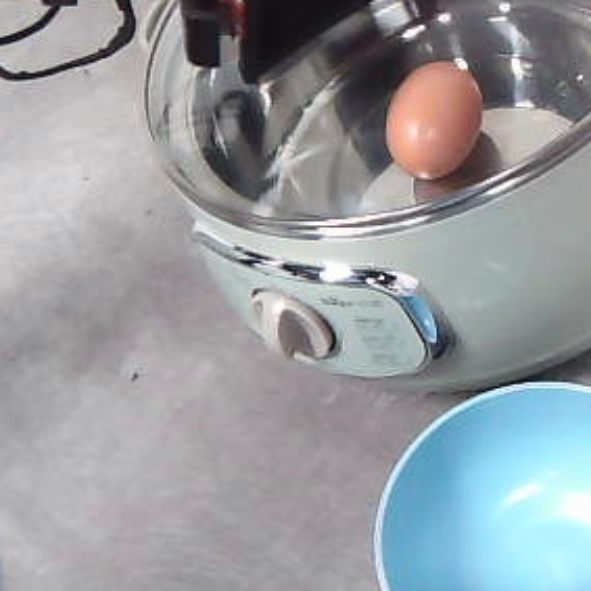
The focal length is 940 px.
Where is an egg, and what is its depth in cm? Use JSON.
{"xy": [433, 122], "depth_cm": 42.2}
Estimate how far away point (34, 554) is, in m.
0.490
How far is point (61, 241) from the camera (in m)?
0.611
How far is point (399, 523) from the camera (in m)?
0.381
